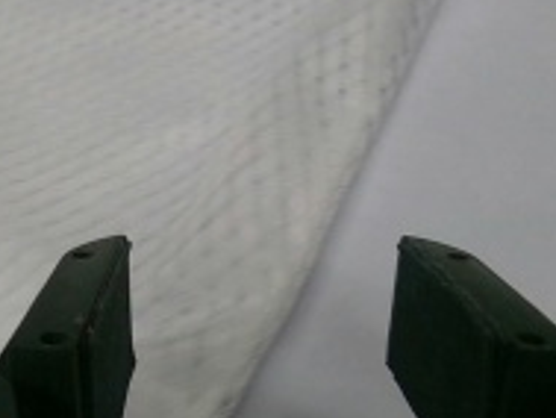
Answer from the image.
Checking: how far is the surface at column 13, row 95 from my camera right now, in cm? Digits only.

18.4

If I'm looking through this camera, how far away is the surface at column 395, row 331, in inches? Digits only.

4.0

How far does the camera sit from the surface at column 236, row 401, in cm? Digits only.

13.0

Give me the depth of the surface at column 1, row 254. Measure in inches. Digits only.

5.9

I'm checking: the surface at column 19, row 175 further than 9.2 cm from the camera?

yes

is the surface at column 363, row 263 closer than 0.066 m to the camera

no

